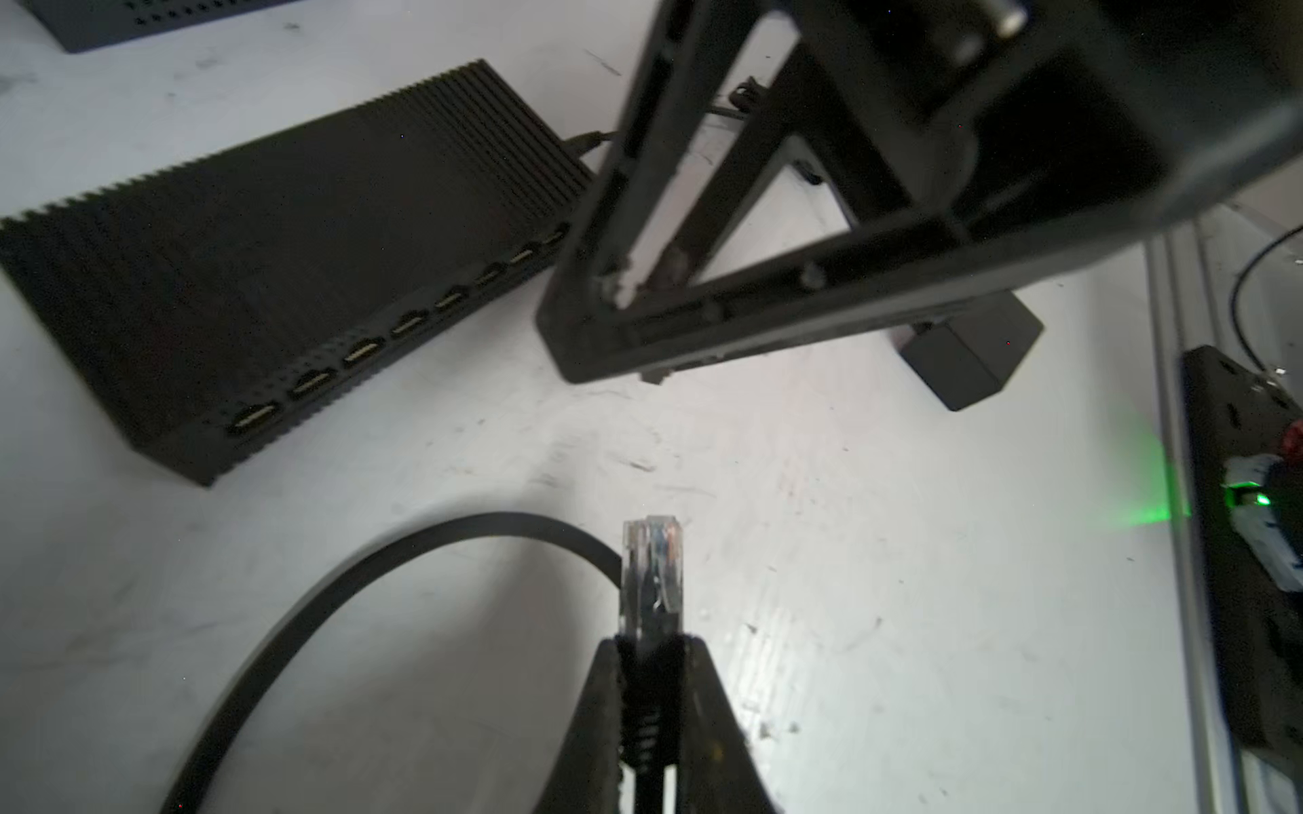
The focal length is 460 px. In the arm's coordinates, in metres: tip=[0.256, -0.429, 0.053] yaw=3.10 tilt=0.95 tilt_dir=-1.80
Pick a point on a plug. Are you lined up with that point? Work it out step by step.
Plug: at (653, 574)
Spot straight below the gripper: (644, 662)
Error right in the picture: about -0.001 m
Error up in the picture: about 0.015 m
Picture right, in the arm's axes = (cos(yaw), sin(yaw)) = (cos(3.10), sin(3.10)) = (-0.999, 0.042)
Picture up, in the arm's axes = (-sin(yaw), cos(yaw)) = (-0.042, -0.999)
Move = error right * picture right + error up * picture up = -0.001 * (-0.999, 0.042) + 0.015 * (-0.042, -0.999) = (0.000, -0.015) m
Target = tip + move = (0.256, -0.429) + (0.000, -0.015) = (0.256, -0.444) m
Length of the move = sqrt(0.000^2 + (-0.015)^2) = 0.015 m
Lined up (within 0.02 m)? 0.015 < 0.02, so yes
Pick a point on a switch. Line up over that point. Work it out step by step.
Switch: at (283, 269)
Spot straight below the gripper: (644, 662)
Error right in the picture: about -0.095 m
Error up in the picture: about 0.086 m
Picture right, in the arm's axes = (cos(yaw), sin(yaw)) = (cos(3.10), sin(3.10)) = (-0.999, 0.042)
Picture up, in the arm's axes = (-sin(yaw), cos(yaw)) = (-0.042, -0.999)
Move = error right * picture right + error up * picture up = -0.095 * (-0.999, 0.042) + 0.086 * (-0.042, -0.999) = (0.091, -0.090) m
Target = tip + move = (0.256, -0.429) + (0.091, -0.090) = (0.347, -0.519) m
Length of the move = sqrt(0.091^2 + (-0.090)^2) = 0.128 m
Lined up already (within 0.02 m)? 0.128 >= 0.02, so no
